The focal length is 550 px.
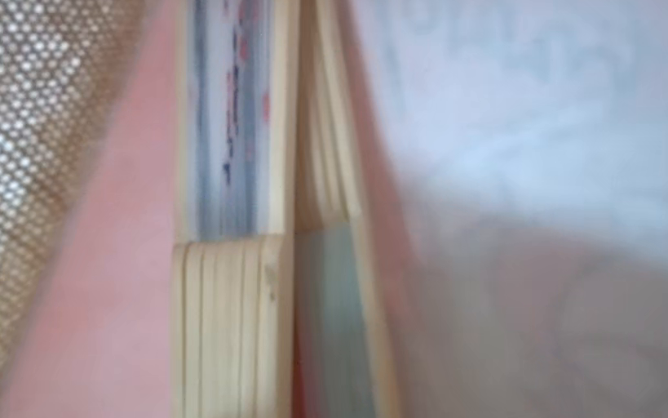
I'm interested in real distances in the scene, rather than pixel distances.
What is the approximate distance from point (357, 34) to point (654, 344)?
2.84 inches

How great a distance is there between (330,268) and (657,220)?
0.053 meters

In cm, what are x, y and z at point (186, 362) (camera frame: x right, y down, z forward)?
(-2.9, 2.7, 10.2)

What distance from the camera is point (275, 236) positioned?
0.336 feet

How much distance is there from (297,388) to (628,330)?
2.26 inches

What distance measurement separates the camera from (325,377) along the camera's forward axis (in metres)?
0.111

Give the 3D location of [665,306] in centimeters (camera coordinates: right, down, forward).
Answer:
(4.7, 1.3, 9.2)

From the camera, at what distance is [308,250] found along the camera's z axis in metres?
0.115

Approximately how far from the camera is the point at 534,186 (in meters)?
0.098

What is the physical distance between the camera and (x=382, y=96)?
0.115 metres

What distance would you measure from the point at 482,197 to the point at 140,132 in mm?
77

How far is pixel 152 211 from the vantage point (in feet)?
0.405

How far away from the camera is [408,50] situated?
0.112 metres

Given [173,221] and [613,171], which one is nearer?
[613,171]

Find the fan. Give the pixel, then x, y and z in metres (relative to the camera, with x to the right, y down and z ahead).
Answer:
(228, 357), at (-0.020, 0.026, 0.100)

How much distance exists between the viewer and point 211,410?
0.326 ft

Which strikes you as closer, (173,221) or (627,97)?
(627,97)
